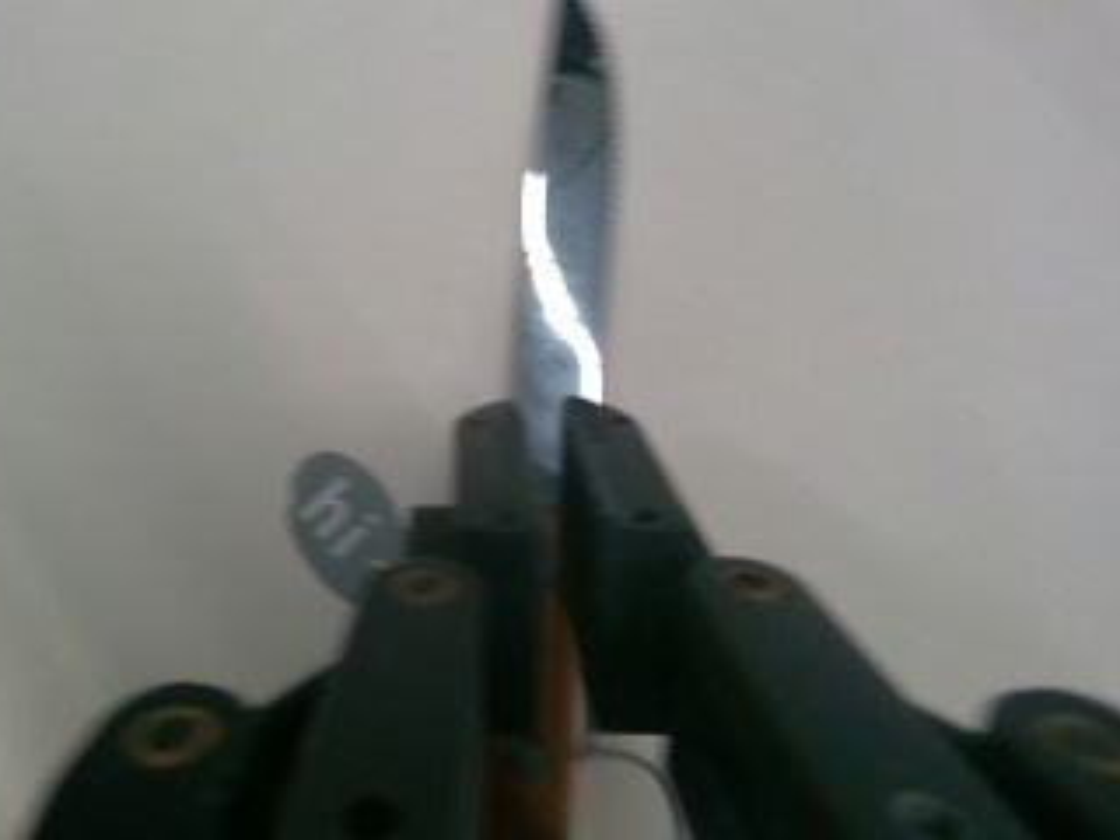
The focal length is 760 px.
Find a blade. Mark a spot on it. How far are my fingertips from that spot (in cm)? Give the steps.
Where the fingertips would meet: pixel (527, 463), depth ≈ 11.2 cm
Blade: pixel (568, 173), depth ≈ 14.5 cm
Ahead = object depth - fingertip depth = 14.5 - 11.2 = 3.3 cm
Right of the fingertips ≈ 1.0 cm
Down from the fingertips ≈ -5.3 cm
Straight-line distance = sqrt(ahead^2 + right^2 + down^2) = sqrt(3.3^2 + 1.0^2 + (-5.3)^2) = 6.3 cm
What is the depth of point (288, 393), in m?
0.141
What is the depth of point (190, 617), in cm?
13.5
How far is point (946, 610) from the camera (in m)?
0.123
